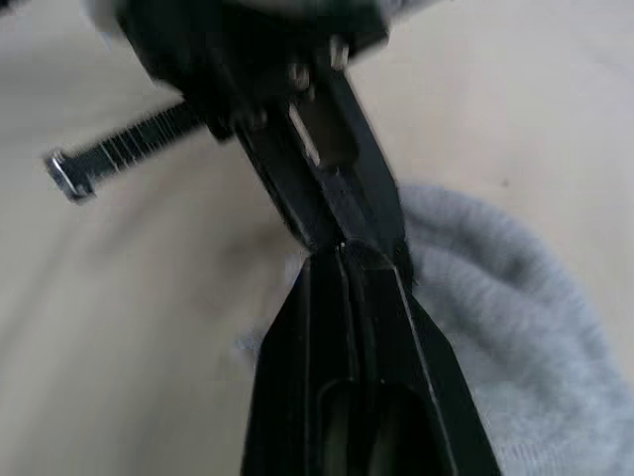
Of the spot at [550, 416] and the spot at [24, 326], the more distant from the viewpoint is the spot at [24, 326].
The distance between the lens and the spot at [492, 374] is 89 mm.
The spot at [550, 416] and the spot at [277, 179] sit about 84 mm from each other.
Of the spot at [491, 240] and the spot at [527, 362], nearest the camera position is the spot at [527, 362].
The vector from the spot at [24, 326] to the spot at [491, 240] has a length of 160 mm.
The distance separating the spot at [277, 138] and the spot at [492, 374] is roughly 78 mm.
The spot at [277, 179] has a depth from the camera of 101 mm.
